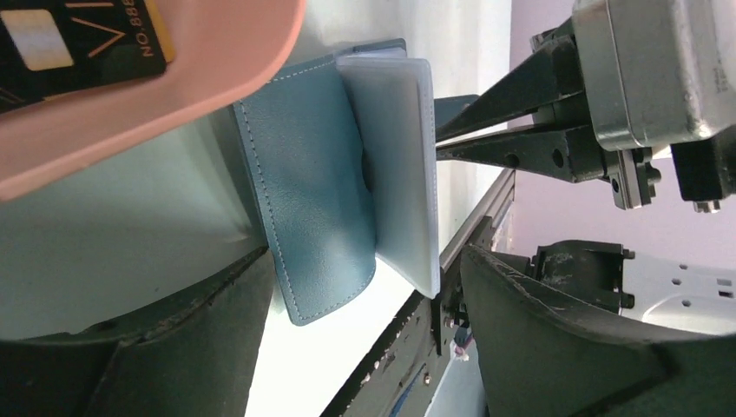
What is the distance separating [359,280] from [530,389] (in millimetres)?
106

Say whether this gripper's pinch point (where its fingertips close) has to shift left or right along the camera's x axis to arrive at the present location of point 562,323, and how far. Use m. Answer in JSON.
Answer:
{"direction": "right", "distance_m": 0.040}

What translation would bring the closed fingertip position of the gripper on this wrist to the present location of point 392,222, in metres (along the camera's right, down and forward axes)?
(0.012, -0.012, 0.024)

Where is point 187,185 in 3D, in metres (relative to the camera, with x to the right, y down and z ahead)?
(-0.058, -0.008, 0.117)

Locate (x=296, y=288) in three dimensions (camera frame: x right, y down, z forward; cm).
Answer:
(-3.1, 3.3, 15.5)

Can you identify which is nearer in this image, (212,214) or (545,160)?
(212,214)

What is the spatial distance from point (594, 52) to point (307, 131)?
10.0 cm

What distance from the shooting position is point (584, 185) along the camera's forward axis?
622mm

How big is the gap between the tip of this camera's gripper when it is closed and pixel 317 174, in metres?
0.039

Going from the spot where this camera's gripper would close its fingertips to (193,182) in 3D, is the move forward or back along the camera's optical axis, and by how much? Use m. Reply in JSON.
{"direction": "back", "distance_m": 0.030}

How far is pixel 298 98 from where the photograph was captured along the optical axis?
146 mm

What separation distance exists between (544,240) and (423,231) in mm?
613

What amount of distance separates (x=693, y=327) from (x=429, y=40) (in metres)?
0.303

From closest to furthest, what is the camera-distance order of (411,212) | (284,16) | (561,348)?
(561,348) → (284,16) → (411,212)

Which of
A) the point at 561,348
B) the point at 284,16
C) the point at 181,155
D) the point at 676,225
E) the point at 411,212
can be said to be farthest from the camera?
the point at 676,225

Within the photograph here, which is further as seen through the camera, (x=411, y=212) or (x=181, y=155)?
(x=411, y=212)

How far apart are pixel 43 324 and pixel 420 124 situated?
123 mm

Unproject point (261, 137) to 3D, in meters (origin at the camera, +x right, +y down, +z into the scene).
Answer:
(-0.039, -0.026, 0.133)

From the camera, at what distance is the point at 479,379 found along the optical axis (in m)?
0.564

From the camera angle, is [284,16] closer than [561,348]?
No

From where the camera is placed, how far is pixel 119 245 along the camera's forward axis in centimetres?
10.2

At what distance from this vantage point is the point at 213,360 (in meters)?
0.093

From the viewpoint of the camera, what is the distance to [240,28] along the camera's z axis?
9.7cm

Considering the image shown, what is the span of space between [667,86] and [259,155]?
0.118 metres

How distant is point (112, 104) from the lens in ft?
0.284

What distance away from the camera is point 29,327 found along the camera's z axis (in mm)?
87

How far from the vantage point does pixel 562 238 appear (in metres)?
0.669
